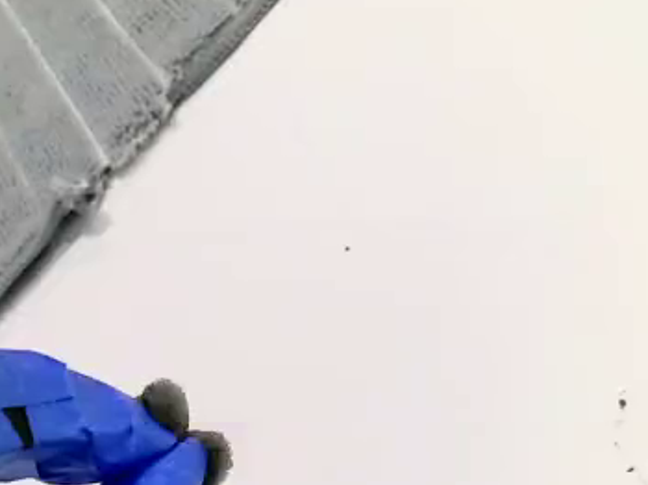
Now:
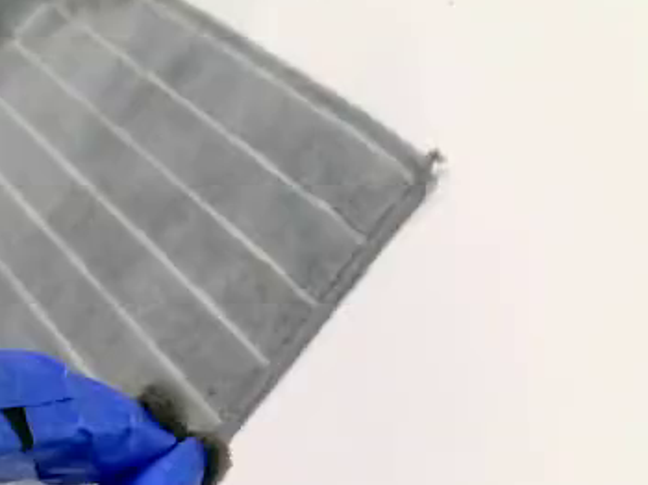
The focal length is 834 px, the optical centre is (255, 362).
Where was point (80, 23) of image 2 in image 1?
out of view
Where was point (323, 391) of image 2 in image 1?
out of view
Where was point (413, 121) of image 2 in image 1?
out of view
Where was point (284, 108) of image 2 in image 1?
out of view
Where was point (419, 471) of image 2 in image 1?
[482, 16]
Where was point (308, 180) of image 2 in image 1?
out of view
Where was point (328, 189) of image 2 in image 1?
out of view
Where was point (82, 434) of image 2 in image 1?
on the gripper
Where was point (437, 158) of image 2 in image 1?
out of view
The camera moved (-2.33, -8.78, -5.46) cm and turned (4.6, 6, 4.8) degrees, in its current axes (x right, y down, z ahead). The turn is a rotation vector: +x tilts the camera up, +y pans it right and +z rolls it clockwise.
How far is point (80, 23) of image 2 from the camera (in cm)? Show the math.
Same point in image 1: out of view, so can't triangulate
Estimated depth ≈ 39.5 cm
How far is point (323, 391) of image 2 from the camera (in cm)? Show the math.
Same point in image 1: out of view, so can't triangulate
Estimated depth ≈ 25.7 cm
